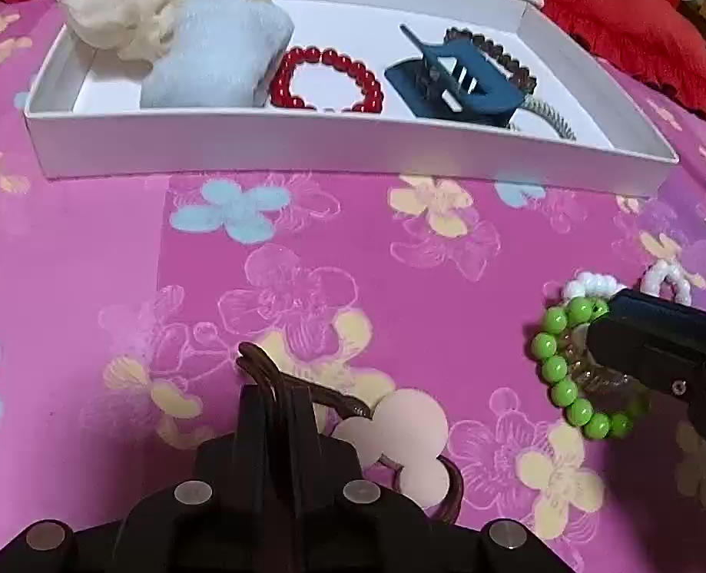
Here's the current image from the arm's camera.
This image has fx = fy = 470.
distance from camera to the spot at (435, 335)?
0.159 m
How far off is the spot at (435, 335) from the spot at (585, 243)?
0.106 m
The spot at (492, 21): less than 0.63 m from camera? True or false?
True
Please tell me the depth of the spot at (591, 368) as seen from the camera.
0.155 m
